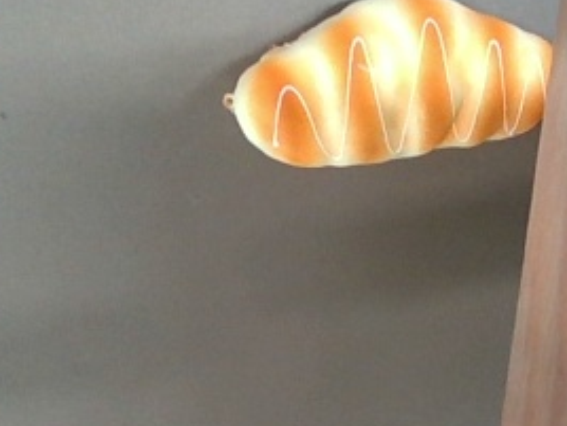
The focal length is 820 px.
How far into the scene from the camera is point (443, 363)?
0.39 metres

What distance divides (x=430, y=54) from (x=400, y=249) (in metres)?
0.10

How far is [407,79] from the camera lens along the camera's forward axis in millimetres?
308

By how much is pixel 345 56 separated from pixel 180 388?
166 millimetres

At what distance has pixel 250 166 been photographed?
0.35m

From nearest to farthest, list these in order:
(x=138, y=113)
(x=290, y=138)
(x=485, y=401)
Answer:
(x=290, y=138)
(x=138, y=113)
(x=485, y=401)

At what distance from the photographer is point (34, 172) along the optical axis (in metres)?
0.34

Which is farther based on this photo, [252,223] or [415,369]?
[415,369]

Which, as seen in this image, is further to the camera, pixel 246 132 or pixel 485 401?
pixel 485 401

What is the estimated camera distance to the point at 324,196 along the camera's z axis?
358mm

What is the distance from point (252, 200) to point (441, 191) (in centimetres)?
8.4

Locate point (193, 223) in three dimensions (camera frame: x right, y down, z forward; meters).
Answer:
(-0.036, 0.005, 0.352)

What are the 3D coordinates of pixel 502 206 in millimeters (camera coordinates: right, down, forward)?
(101, -3, 374)

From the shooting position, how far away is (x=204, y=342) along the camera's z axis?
1.210ft

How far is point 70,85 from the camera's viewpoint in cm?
32.8

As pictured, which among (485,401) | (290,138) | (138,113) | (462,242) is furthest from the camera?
(485,401)

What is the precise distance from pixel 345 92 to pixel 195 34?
6.4 cm

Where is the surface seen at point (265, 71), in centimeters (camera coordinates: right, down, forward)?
(-0.5, -5.1, 31.4)

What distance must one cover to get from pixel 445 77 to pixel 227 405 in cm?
17.8

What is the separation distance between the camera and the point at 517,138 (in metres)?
0.37

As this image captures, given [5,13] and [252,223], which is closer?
[5,13]

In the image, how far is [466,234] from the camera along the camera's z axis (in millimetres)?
376

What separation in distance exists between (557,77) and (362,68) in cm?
12.9
